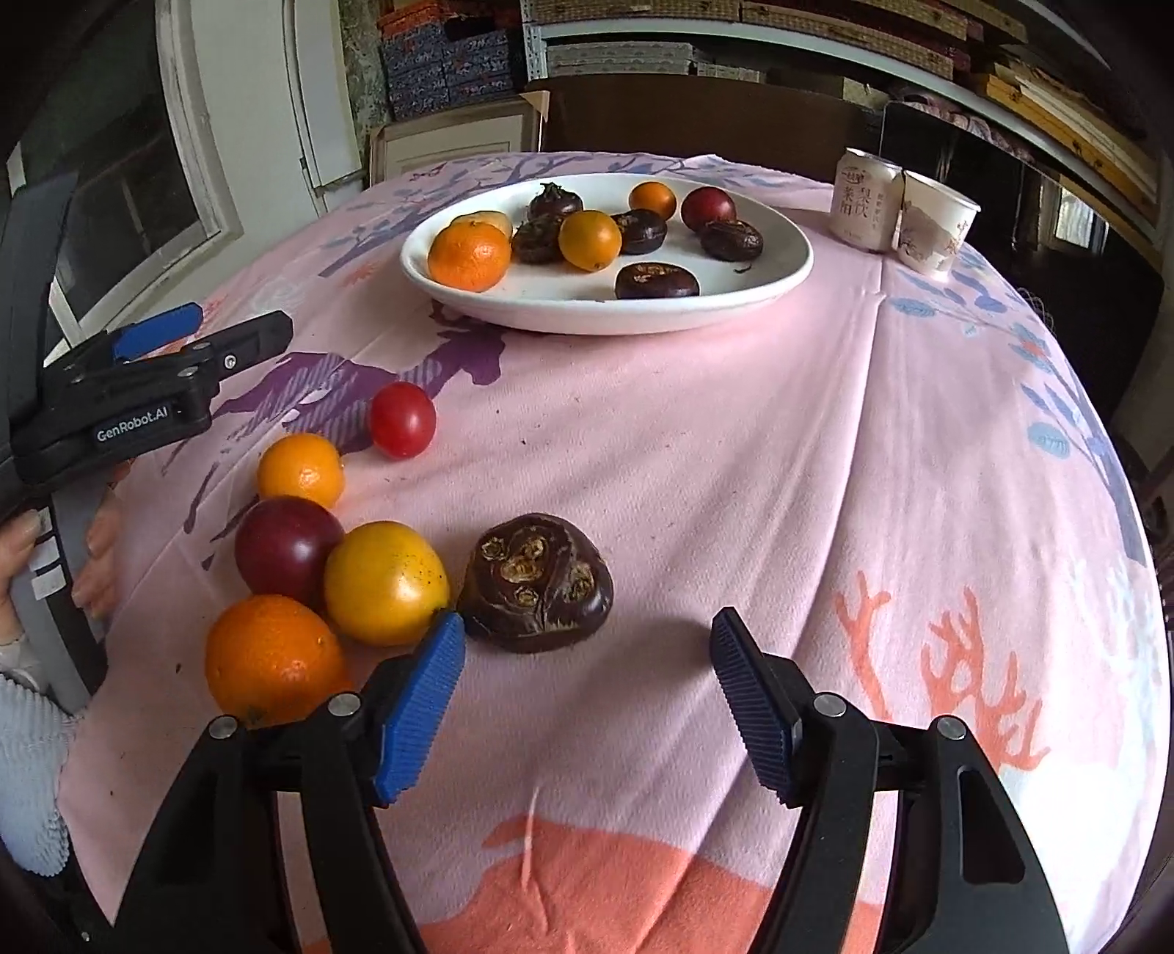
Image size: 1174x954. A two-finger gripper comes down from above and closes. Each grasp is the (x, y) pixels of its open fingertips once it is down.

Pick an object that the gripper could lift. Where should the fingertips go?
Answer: [[351, 429], [475, 435]]

